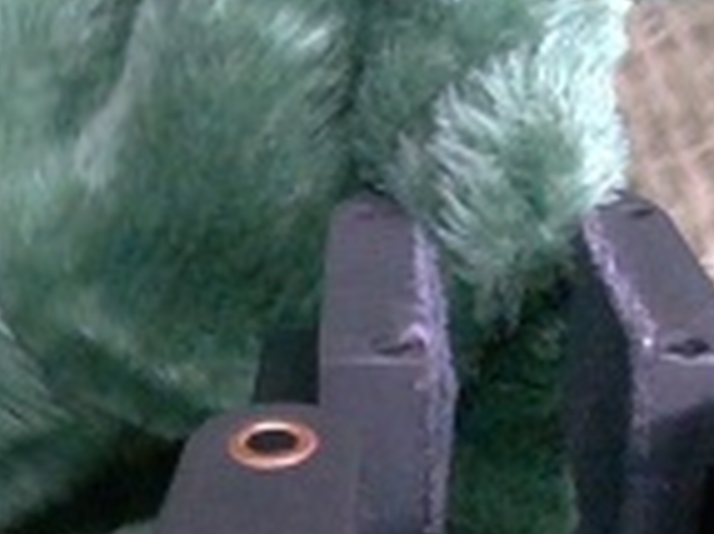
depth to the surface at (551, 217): 9.3 cm
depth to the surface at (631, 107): 20.6 cm
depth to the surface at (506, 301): 9.6 cm
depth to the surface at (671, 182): 20.3 cm
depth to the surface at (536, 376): 9.8 cm
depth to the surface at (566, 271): 9.4 cm
